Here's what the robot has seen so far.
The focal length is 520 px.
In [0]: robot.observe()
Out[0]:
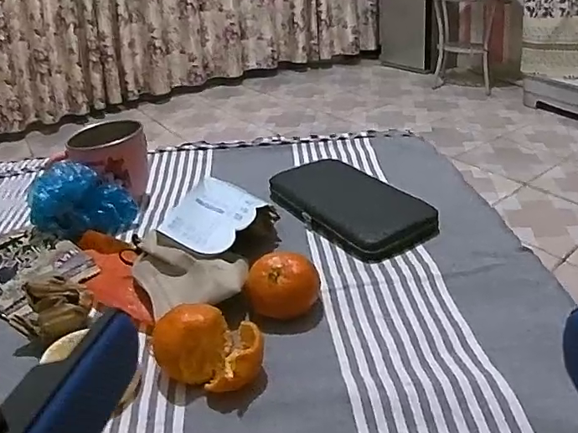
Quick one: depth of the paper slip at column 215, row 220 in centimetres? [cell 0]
Approximately 36.0 cm.
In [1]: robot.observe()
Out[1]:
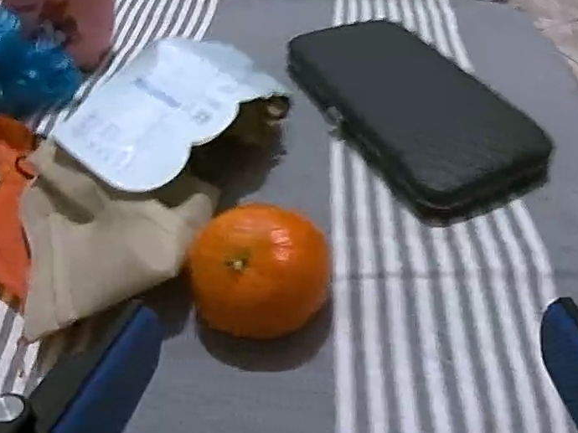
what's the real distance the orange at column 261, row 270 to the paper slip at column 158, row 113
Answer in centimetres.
Approximately 8.2 cm.
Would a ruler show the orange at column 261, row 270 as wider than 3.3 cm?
Yep.
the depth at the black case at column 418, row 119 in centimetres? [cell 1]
Approximately 24.6 cm.
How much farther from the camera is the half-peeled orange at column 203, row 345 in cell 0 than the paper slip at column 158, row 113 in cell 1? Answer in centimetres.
6.3 cm.
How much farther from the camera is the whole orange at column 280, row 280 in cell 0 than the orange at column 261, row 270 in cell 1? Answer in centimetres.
15.8 cm.
